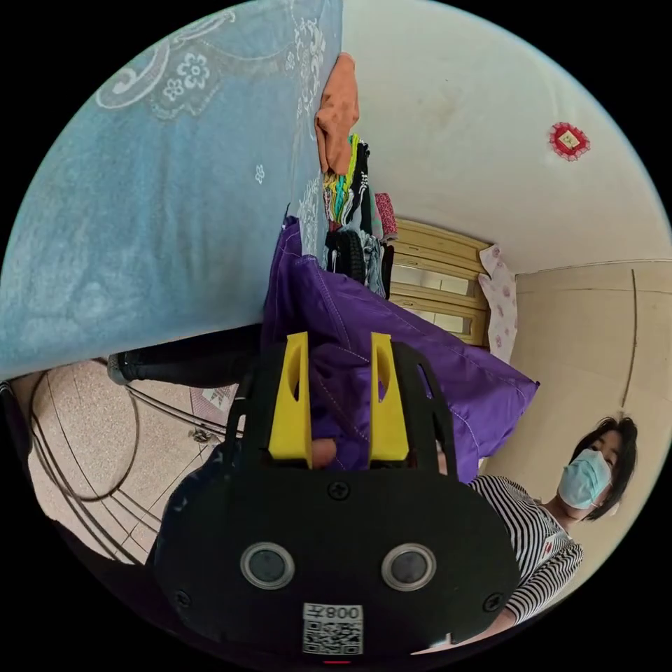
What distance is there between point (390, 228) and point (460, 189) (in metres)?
0.649

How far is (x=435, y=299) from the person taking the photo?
172.7cm

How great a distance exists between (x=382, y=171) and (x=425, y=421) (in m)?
1.482

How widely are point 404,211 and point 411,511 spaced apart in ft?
6.375

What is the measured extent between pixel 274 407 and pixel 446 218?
81.30 inches

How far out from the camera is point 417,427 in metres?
0.070

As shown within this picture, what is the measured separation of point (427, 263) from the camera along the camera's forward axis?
163.5 cm

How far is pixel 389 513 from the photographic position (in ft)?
0.135

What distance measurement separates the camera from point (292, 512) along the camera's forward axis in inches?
1.62

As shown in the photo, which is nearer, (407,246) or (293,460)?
(293,460)

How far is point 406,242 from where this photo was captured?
1587 millimetres

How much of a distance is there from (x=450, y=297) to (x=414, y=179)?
1144 mm

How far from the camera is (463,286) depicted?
175.6cm

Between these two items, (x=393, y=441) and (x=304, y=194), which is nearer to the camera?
(x=393, y=441)

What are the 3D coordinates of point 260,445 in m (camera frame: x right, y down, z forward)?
(-0.029, 0.038, 0.063)

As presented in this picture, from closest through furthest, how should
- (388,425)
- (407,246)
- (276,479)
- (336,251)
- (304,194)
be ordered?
(276,479) → (388,425) → (304,194) → (336,251) → (407,246)

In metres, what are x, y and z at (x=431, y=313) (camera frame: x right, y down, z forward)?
(0.891, -0.282, 1.775)

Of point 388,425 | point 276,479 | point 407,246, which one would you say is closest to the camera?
point 276,479

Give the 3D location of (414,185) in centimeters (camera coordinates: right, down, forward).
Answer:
(53.1, -112.5, 107.7)

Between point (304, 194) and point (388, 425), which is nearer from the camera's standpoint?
point (388, 425)

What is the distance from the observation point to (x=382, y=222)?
115.9 cm

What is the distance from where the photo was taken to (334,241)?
96.5cm
